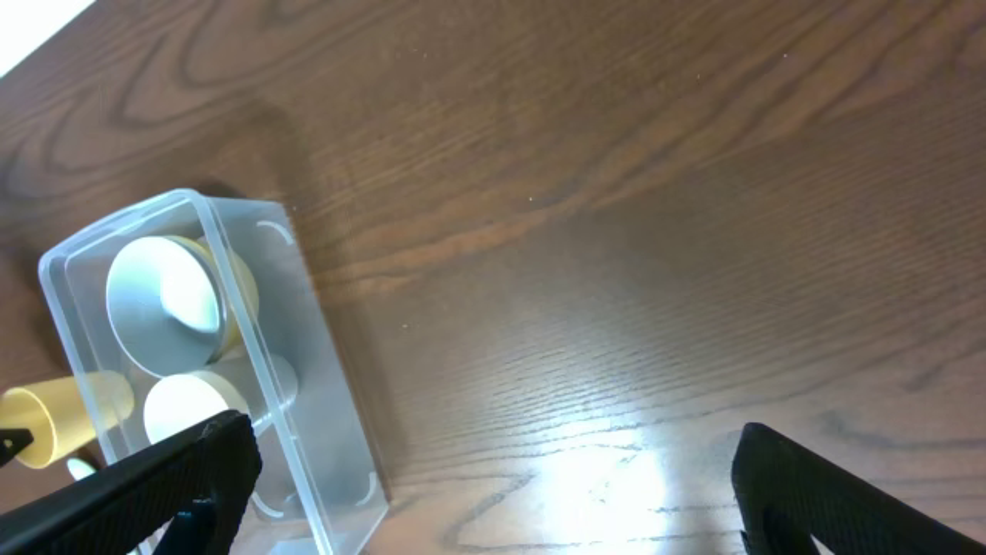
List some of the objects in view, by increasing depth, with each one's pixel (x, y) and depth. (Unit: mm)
clear plastic bin: [318, 489]; 358 mm
white cup: [177, 403]; 361 mm
yellow cup: [54, 412]; 448 mm

